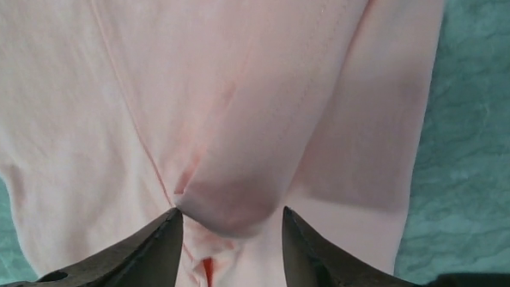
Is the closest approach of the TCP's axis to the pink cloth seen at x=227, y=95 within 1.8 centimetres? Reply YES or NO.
NO
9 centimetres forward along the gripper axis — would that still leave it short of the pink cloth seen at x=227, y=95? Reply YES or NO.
NO
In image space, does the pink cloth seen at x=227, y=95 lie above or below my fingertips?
above
